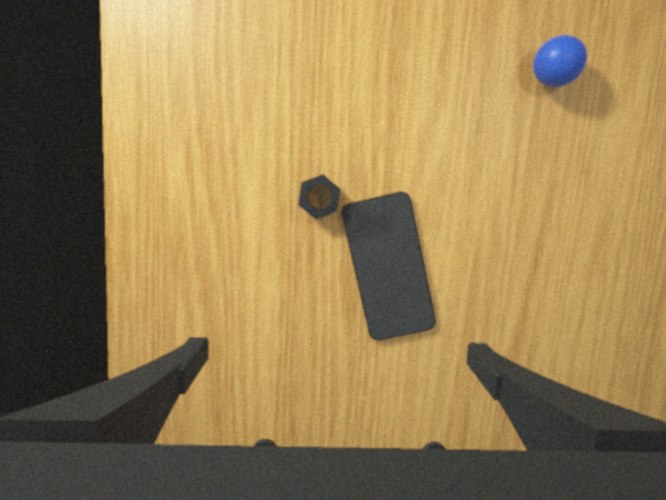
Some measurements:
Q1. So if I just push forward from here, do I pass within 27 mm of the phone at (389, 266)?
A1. no

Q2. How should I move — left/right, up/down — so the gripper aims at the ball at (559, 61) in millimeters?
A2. right 196 mm; up 167 mm

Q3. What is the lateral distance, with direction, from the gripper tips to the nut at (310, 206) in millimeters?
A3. left 22 mm

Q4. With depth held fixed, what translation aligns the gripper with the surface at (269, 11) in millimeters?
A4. left 60 mm; up 227 mm

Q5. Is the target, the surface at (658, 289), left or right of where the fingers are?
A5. right

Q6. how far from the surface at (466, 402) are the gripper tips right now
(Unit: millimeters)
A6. 341 mm

